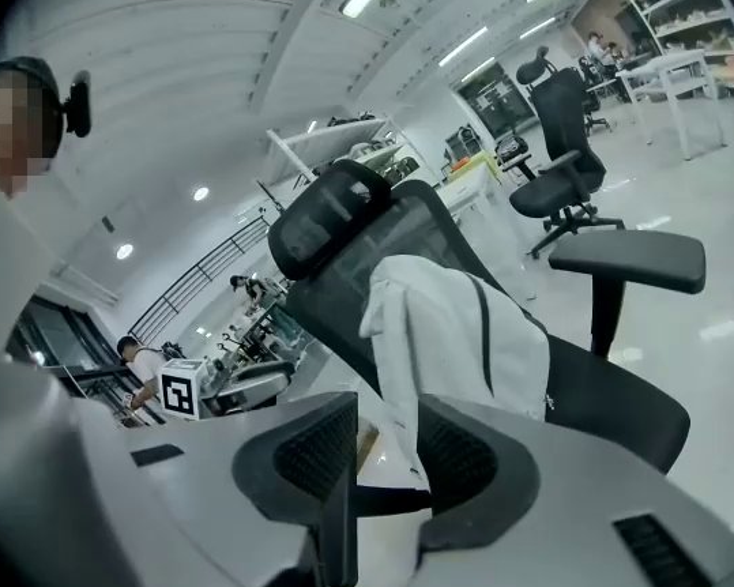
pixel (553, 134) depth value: 0.821 m
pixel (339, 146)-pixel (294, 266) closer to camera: Pixel (294, 266)
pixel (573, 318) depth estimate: 0.771 m
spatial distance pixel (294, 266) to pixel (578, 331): 1.266 m
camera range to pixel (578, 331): 0.717 m
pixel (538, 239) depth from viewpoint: 1.342 m
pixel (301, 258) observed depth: 0.543 m
